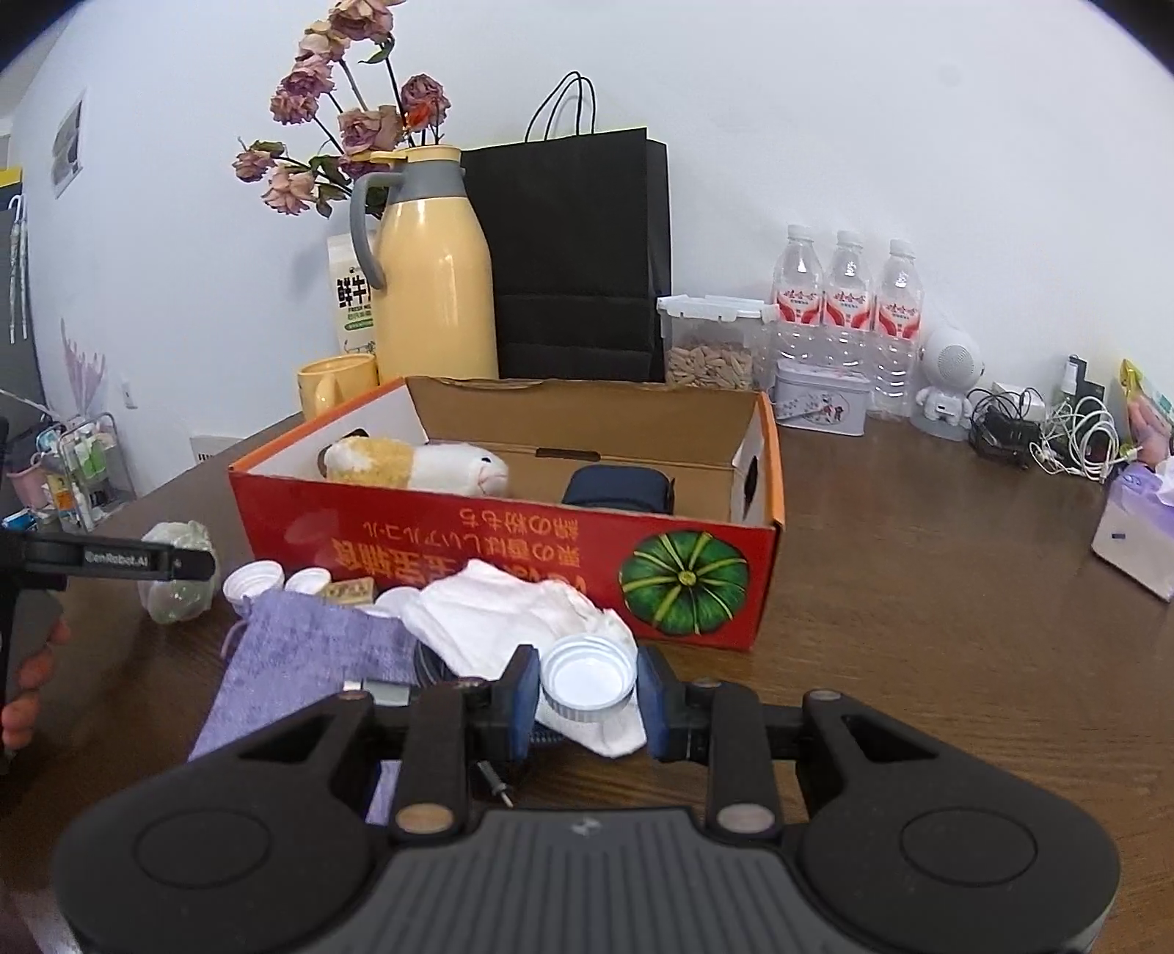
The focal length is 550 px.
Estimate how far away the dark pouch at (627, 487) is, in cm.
36.1
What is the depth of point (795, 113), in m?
0.488
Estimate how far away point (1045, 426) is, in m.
0.488
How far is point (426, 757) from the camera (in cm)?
7.0
